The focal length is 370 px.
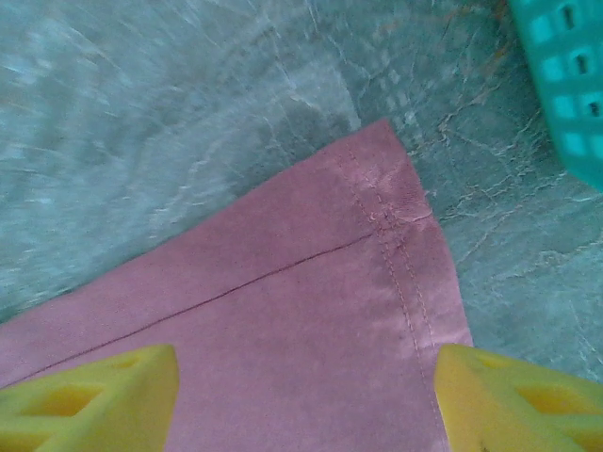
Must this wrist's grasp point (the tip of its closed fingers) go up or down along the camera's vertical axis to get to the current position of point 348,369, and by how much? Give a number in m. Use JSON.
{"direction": "down", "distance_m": 0.019}

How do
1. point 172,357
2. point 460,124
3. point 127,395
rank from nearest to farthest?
point 127,395 < point 172,357 < point 460,124

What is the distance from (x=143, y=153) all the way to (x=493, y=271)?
12.6 cm

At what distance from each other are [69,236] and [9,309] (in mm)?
36

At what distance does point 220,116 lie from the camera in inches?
4.64

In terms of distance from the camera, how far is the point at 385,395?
0.455 feet

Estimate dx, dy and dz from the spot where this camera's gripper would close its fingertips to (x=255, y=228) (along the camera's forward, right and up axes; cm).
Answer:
(3.2, -1.7, 3.3)

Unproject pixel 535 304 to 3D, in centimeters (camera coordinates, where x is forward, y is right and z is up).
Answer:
(13.2, 8.3, -3.0)

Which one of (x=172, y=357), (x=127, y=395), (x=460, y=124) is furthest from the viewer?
(x=460, y=124)

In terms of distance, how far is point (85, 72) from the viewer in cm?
11.5

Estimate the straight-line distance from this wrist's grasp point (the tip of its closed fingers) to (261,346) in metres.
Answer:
0.045

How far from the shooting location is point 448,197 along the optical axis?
12.4cm

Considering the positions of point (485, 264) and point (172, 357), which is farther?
point (485, 264)

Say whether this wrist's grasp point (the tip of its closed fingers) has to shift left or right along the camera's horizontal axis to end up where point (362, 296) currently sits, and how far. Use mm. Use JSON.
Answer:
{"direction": "right", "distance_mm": 20}

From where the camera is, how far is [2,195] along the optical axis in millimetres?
122

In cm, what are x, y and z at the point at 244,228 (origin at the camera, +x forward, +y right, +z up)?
(12.5, -2.1, -0.2)

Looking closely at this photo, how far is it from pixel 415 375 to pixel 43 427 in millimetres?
117

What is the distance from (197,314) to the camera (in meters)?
0.131

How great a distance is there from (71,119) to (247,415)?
0.122 metres

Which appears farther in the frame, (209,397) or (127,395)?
(209,397)

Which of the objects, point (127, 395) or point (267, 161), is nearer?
point (127, 395)

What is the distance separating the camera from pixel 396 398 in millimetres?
139

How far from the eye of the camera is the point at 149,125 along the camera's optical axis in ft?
0.388

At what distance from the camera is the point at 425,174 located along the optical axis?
122 millimetres

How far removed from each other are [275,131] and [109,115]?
0.054m

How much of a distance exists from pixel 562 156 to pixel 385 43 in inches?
2.56

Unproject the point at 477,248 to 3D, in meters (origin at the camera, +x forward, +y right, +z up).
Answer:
(0.128, 0.060, -0.009)
